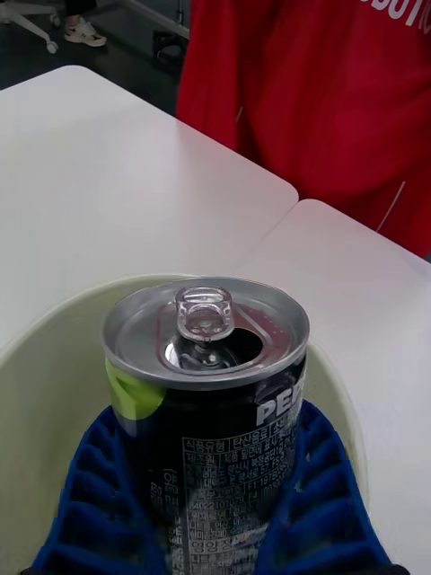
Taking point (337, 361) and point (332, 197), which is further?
point (332, 197)

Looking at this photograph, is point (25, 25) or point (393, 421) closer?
point (393, 421)

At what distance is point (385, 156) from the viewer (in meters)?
0.563

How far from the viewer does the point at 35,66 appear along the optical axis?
2.114 m

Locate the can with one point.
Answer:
[208,394]

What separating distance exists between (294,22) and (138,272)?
425 mm

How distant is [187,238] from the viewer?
54.3 cm

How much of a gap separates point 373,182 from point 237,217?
247 millimetres

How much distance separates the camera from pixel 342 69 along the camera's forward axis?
1.586 ft

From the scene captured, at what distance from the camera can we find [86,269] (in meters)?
0.490

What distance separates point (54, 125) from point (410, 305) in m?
0.686

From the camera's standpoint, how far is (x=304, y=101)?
1.804ft

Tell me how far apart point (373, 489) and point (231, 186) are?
1.594 ft

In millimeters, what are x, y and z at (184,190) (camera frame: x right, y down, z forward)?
(-50, -167, 599)

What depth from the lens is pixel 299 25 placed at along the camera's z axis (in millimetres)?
499

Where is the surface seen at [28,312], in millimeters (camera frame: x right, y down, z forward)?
(-236, 29, 446)

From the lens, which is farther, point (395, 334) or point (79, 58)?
point (79, 58)

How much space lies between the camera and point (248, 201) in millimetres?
603
